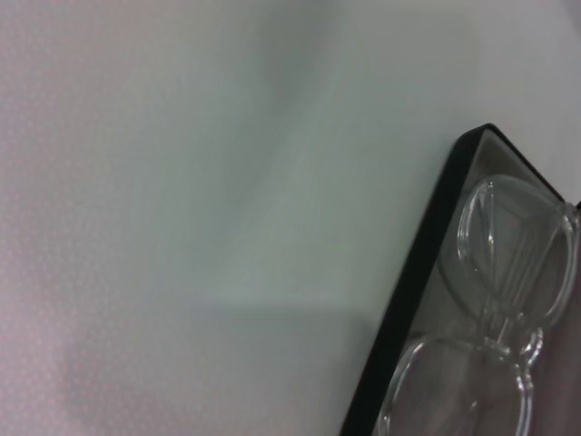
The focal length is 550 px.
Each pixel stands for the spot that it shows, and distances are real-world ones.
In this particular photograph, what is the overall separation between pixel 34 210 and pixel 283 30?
0.107 m

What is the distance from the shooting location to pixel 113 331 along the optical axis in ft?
0.493

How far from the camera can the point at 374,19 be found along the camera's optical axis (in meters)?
0.227

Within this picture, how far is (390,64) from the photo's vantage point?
8.96 inches

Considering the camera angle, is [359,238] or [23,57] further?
[359,238]

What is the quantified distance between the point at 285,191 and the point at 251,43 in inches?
2.07

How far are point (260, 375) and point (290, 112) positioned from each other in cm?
9.0

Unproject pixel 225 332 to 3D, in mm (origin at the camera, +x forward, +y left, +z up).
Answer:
(168, 22, -35)

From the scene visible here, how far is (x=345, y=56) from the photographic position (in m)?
0.214

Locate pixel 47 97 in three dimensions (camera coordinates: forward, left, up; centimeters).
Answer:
(15.0, 6.7, 3.3)

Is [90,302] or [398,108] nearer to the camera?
[90,302]

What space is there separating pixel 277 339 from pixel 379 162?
81mm

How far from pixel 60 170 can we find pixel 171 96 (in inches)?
1.64

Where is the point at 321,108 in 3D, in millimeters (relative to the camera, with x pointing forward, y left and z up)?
(203, -9, 41)

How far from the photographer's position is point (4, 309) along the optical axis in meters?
0.136

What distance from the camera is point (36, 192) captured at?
0.474ft

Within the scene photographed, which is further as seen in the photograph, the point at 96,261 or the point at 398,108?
the point at 398,108

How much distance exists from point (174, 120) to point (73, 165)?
1.36 inches

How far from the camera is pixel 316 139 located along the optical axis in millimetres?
200

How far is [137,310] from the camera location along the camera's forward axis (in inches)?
6.09

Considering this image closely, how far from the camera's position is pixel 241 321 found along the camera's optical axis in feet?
0.564
